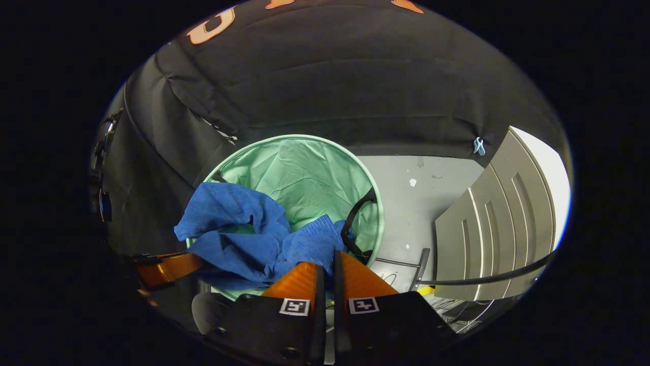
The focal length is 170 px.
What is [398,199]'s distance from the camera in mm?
871

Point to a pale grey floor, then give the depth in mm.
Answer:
(426,203), 811 mm

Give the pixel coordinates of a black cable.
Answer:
[488,279]

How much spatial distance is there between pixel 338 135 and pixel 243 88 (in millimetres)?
625

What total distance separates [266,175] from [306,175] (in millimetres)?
117

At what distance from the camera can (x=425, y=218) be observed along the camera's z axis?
760 mm

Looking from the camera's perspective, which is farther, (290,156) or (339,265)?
(290,156)

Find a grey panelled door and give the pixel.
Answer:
(502, 223)

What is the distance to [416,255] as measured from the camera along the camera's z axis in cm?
65.0

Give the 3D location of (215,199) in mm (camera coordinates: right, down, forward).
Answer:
(-243, 31, 297)

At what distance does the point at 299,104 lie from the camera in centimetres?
73.3

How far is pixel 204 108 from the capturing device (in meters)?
0.65

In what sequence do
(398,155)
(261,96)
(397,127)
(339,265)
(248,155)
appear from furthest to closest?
(398,155), (397,127), (261,96), (248,155), (339,265)

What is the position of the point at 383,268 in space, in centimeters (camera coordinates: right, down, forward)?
(26.6, 43.6, 64.8)

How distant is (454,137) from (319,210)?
1066mm

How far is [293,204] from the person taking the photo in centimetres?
55.8

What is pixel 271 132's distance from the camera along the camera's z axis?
893mm

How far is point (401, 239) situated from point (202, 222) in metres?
0.81

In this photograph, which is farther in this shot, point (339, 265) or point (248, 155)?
point (248, 155)

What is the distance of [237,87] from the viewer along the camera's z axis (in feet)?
1.92
